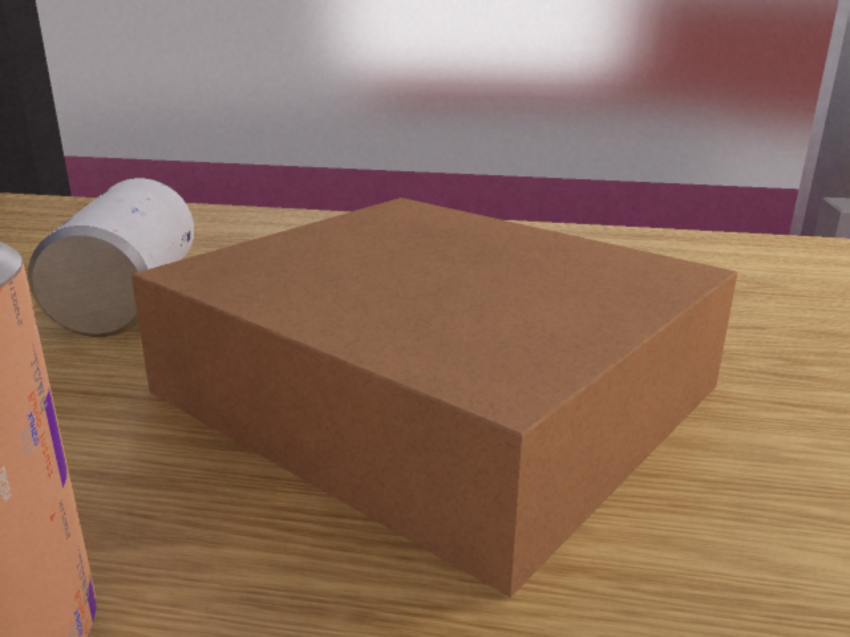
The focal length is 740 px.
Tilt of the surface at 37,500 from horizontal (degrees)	90
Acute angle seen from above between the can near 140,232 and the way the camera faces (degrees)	5
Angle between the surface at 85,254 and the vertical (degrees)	0
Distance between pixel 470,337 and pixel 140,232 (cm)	23.7
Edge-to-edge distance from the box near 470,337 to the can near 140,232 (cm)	5.6
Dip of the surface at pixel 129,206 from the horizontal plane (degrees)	21
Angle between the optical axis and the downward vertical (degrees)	67
